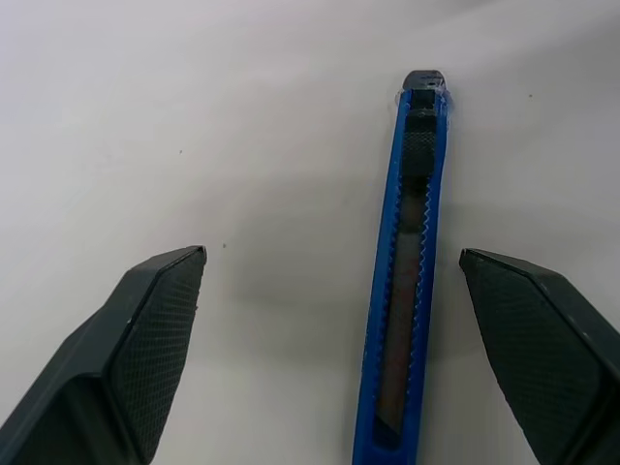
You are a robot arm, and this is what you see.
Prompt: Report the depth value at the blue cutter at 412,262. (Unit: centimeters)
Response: The depth is 9.9cm.

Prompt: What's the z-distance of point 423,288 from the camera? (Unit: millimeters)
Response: It's roughly 96mm from the lens.

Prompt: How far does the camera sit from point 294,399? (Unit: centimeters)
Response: Estimated at 9.7cm.

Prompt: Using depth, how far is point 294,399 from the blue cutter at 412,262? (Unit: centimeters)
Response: 4.6cm or so.

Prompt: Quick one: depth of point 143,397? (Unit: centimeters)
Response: Depth: 6.5cm.

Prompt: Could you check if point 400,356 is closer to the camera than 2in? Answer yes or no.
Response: no

